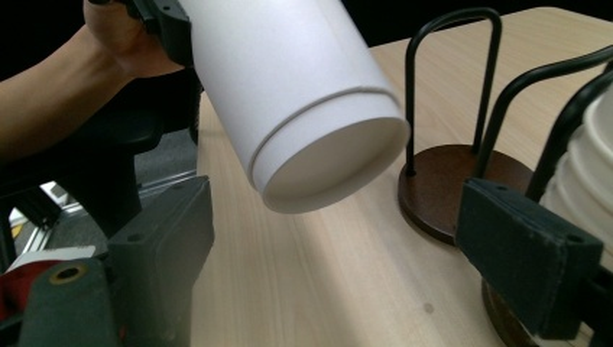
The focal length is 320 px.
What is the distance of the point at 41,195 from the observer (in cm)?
124.6

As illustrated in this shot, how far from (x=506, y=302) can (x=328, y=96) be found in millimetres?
76

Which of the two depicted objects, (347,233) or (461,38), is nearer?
(347,233)

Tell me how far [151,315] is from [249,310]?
6.15 inches

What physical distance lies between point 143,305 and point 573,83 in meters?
0.454

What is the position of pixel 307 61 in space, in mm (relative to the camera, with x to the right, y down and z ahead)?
(0, -38, 106)

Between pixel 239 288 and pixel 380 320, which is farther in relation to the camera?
pixel 239 288

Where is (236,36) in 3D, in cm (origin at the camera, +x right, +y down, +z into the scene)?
(-2.5, -4.9, 11.4)

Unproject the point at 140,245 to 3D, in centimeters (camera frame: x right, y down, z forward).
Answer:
(-3.3, 1.5, 6.3)

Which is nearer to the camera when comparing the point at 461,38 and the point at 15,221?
the point at 461,38

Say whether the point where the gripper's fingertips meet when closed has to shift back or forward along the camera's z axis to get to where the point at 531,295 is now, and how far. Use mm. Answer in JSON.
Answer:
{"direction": "back", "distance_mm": 42}

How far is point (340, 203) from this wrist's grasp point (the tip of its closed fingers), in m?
0.159

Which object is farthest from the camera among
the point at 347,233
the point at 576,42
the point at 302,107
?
the point at 576,42

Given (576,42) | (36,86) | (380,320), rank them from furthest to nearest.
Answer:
(576,42)
(36,86)
(380,320)

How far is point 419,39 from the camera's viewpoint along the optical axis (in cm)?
19.5

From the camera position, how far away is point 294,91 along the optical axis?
0.339ft

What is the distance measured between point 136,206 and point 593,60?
1.723 ft

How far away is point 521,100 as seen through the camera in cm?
33.8

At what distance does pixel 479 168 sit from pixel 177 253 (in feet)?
0.541

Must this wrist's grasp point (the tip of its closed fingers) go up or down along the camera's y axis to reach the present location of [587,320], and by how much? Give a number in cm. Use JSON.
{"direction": "down", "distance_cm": 2.3}

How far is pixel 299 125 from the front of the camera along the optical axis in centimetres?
10.3

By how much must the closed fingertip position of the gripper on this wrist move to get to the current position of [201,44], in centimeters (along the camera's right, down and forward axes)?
(-5.1, -5.8, 1.3)

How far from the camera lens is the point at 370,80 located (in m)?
0.109

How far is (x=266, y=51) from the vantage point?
0.356 feet

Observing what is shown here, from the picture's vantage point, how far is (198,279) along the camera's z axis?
23.3cm

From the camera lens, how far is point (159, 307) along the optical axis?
67 millimetres

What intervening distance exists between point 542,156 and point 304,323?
0.159m
